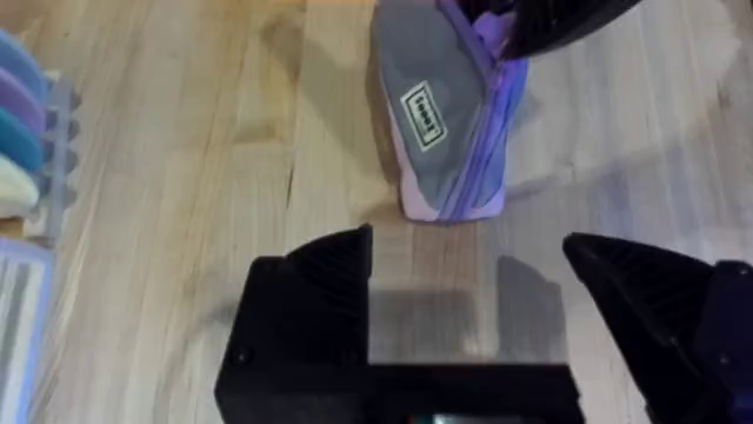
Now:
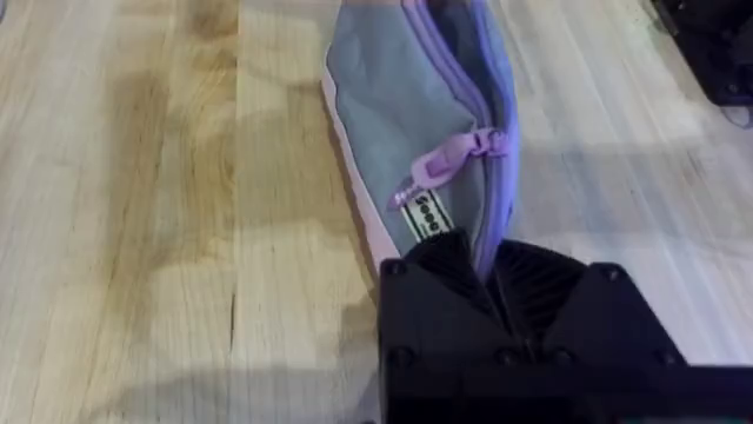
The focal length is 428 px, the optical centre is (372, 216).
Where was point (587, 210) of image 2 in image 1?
[600, 134]
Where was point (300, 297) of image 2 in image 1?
[341, 177]
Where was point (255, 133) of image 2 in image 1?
[319, 42]
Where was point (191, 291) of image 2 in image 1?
[261, 162]
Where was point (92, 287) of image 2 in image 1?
[193, 152]
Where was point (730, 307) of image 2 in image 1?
[711, 232]
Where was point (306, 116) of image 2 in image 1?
[363, 30]
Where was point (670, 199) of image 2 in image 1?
[686, 133]
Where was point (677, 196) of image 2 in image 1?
[694, 130]
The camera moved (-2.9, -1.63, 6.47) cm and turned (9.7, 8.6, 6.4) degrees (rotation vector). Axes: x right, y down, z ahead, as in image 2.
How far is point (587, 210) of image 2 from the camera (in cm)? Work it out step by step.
In image 1: (600, 134)
Lens distortion: small
Corrected for the turn = (600, 134) rotated by (-9.7, -8.6, -6.4) degrees = (514, 191)
Disparity in x = 514 - 587 = -73 px
Pixels from centre = 514 - 372 = 142 px
Depth = (focal length * move right - pixels from centre * move ahead) / disparity = (428 * (-2.9) - 142 * 6.47) / (-73) = (-1241.2 - 918.74) / (-73) = -2159.94 / (-73) = 29.6 cm
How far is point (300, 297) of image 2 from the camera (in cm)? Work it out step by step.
In image 1: (341, 177)
Lens distortion: small
Corrected for the turn = (341, 177) rotated by (-9.7, -8.6, -6.4) degrees = (275, 257)
Disparity in y = 257 - 297 = -40 px
Pixels from centre = 257 - 216 = 41 px
Depth = (focal length * move down - pixels from centre * move ahead) / disparity = (428 * (-1.63) - 41 * 6.47) / (-40) = (-697.64 - 265.27) / (-40) = -962.91 / (-40) = 24.1 cm
